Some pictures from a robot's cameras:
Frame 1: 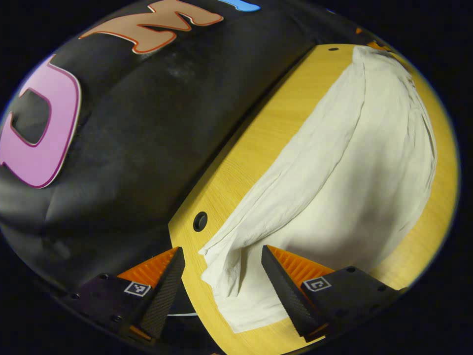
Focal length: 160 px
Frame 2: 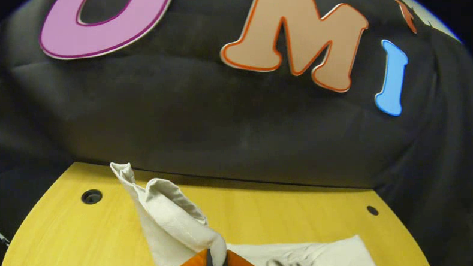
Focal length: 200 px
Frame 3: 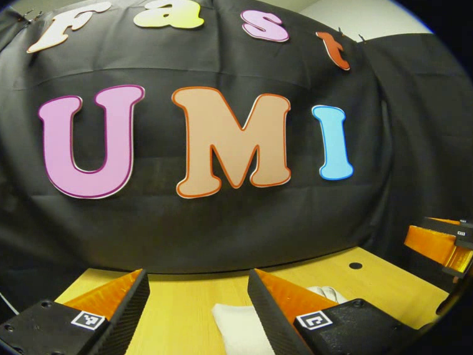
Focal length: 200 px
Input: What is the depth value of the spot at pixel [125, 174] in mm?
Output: 462
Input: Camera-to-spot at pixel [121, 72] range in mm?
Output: 458
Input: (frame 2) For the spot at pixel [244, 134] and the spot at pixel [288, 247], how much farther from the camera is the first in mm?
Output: 109
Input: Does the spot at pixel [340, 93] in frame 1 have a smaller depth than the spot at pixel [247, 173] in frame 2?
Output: Yep.
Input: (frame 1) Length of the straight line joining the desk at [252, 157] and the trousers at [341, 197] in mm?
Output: 221
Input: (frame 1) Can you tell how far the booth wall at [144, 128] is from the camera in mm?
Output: 255
